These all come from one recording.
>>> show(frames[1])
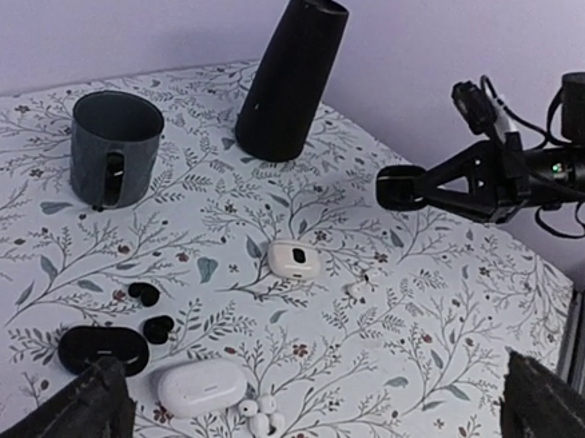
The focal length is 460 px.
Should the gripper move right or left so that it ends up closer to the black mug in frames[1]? left
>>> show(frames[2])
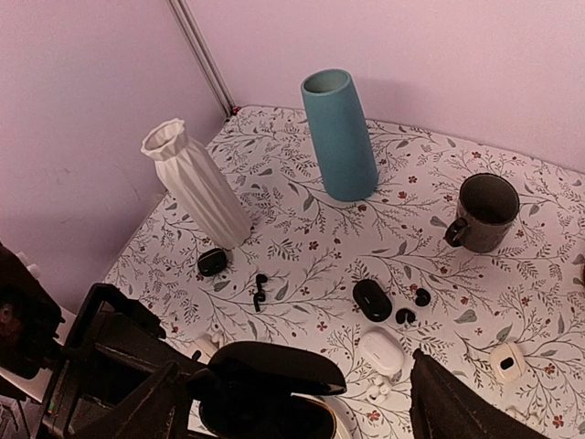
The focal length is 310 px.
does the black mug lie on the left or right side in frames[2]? right
